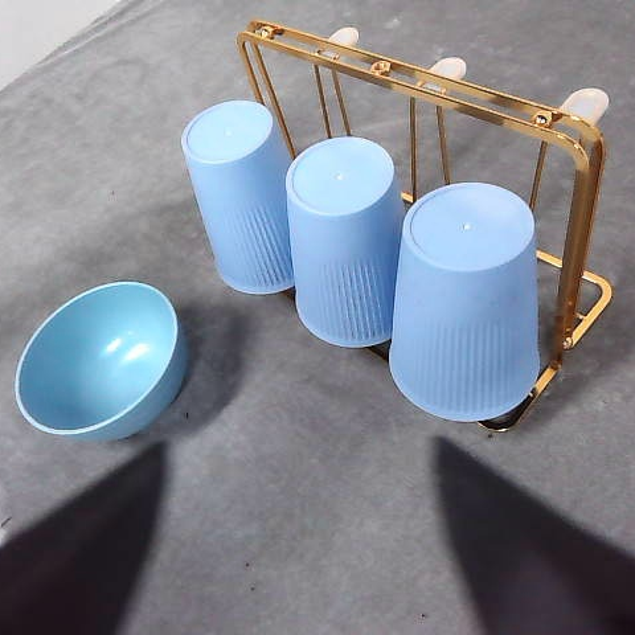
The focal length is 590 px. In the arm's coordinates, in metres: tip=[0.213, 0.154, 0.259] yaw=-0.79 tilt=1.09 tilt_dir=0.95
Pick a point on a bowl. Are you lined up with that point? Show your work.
Bowl: pixel (101, 360)
Spot straight below the gripper: below the image
Error right in the image ≈ -0.219 m
Error up in the image ≈ 0.206 m
Image right, in the arm's axes = (cos(yaw), sin(yaw)) = (cos(-0.79), sin(-0.79)) = (0.704, -0.710)
Image up, in the arm's axes = (-sin(yaw), cos(yaw)) = (0.710, 0.704)
Move = error right × image right + error up × image up = -0.219 × (0.704, -0.710) + 0.206 × (0.710, 0.704) = (-0.008, 0.301) m
Goal = tip + move = (0.213, 0.154) + (-0.008, 0.301) = (0.205, 0.455) m
Length of the move = √((-0.008)² + 0.301²) = 0.301 m
Lined up (within 0.02 m)? 0.301 ≥ 0.02, so no
